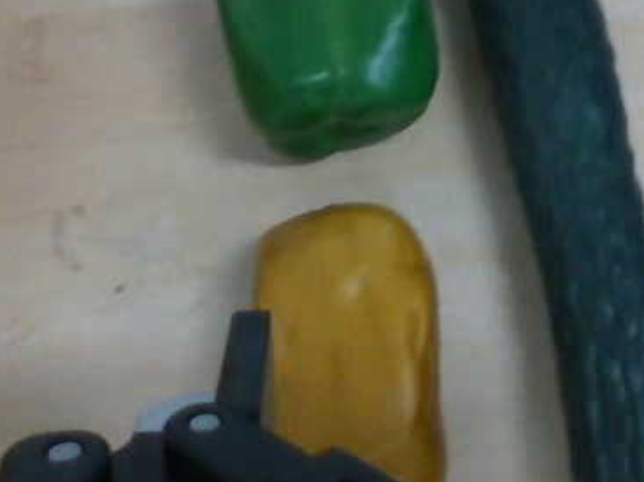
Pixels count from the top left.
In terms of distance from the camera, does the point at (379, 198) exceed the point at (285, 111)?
yes
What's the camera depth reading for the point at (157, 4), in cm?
36.0
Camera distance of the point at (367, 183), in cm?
34.1
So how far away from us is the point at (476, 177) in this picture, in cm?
33.8
